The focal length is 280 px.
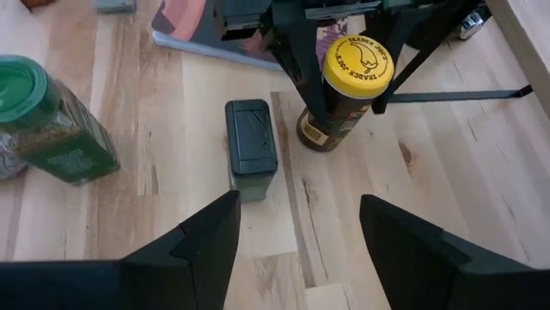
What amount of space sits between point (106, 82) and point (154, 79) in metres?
0.046

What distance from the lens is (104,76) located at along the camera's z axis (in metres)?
0.282

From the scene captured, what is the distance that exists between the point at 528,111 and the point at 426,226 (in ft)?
1.310

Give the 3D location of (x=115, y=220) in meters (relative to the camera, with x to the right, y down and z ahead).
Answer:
(-0.137, 0.054, 0.234)

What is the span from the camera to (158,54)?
0.988 ft

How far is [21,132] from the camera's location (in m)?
0.159

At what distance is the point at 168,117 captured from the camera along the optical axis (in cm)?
27.6

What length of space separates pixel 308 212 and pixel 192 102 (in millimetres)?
161

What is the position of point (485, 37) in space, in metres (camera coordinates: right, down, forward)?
(0.297, -0.170, 0.392)

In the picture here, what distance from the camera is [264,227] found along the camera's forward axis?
25.0 centimetres

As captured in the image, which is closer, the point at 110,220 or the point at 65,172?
the point at 65,172

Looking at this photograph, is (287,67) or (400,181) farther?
(400,181)

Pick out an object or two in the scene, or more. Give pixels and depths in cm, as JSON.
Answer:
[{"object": "dark green tin", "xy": [251, 146], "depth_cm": 18.7}]

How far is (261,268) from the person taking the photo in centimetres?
23.8

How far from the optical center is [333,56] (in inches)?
7.40

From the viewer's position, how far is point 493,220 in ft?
0.942

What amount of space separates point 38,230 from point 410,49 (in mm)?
441

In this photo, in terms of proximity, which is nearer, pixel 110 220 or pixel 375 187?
pixel 110 220
